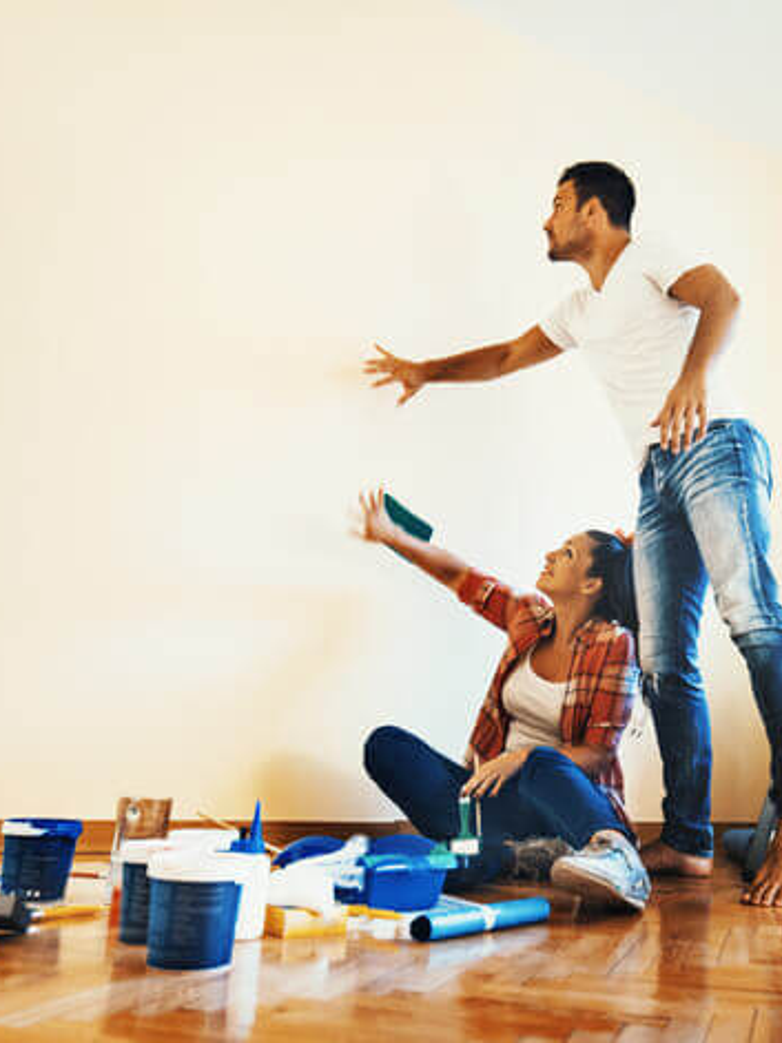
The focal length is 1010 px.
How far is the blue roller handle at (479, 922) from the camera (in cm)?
129.7
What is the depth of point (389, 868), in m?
1.40
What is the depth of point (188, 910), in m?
1.00
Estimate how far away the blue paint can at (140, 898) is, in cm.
114.3
